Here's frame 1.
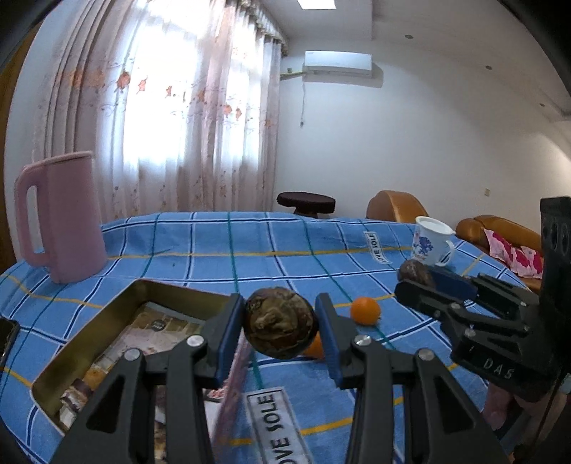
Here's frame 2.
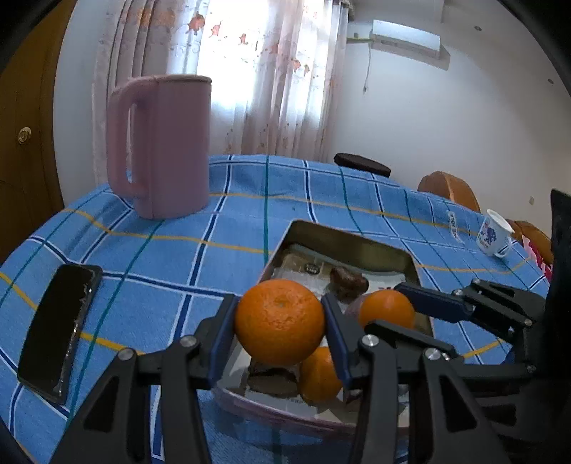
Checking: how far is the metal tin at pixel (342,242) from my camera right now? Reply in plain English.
Depth: 24.8 centimetres.
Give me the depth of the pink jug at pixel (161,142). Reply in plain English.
The pink jug at pixel (161,142) sits about 23.9 centimetres away.
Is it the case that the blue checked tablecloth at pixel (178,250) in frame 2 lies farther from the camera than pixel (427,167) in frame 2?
No.
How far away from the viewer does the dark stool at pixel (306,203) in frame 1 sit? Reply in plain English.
It's 207.2 centimetres away.
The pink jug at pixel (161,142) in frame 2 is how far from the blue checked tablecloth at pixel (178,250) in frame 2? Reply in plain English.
About 14.9 centimetres apart.
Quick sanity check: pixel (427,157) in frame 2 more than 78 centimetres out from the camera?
Yes.
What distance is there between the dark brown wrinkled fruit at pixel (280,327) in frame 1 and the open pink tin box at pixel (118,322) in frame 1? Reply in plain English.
Around 20.1 centimetres, point to point.
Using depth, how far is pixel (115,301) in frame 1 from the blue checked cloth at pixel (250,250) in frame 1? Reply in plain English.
Straight line: 26.7 centimetres.
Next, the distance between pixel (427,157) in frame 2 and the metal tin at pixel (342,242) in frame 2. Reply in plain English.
Looks like 254.9 centimetres.
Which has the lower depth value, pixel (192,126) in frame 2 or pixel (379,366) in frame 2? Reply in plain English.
Pixel (379,366) in frame 2, I think.
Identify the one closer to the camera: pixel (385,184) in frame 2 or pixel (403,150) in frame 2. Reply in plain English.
Pixel (385,184) in frame 2 is nearer.
